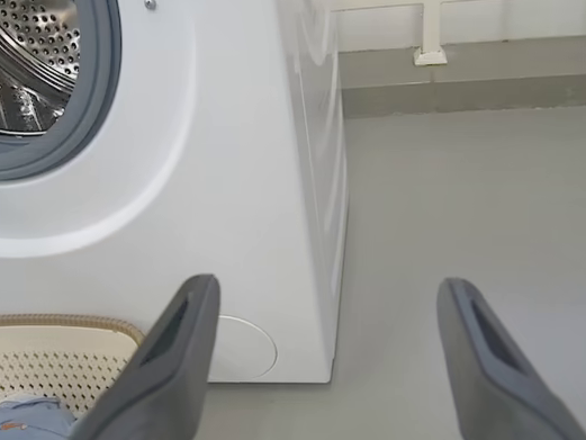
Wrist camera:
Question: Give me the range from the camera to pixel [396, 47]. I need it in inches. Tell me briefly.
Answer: From where the picture was taken, pixel [396, 47] is about 51.5 inches away.

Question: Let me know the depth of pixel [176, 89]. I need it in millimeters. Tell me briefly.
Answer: From where the picture was taken, pixel [176, 89] is about 444 millimeters away.

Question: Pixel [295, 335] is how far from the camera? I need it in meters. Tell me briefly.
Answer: The depth of pixel [295, 335] is 0.574 meters.

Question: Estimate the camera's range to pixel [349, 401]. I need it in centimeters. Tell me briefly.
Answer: In this image, the depth of pixel [349, 401] is roughly 62.7 centimeters.

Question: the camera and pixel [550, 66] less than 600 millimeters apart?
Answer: nope

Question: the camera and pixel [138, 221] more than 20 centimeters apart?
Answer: yep

